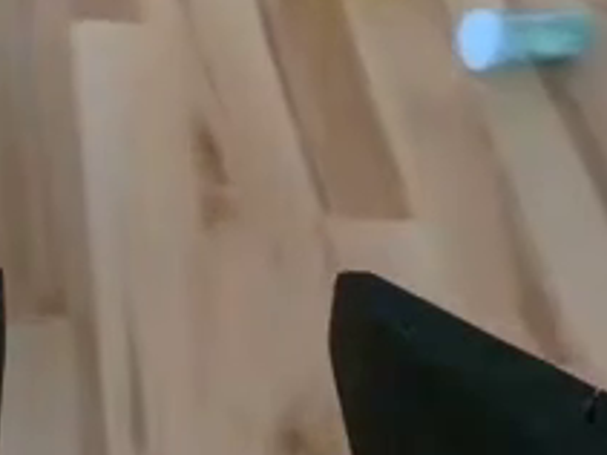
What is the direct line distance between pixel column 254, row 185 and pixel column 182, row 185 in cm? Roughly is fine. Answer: 3 centimeters
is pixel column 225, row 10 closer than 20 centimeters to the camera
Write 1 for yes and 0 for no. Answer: 0
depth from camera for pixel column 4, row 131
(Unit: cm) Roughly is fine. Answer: 34 centimeters
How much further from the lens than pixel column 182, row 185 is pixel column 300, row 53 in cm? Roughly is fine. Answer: 6 centimeters
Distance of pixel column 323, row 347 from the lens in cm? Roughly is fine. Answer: 34 centimeters
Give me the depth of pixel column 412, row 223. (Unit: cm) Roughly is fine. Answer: 38 centimeters
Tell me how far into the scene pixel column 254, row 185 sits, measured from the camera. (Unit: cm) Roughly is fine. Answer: 37 centimeters
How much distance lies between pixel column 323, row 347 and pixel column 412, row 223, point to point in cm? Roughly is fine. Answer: 7 centimeters
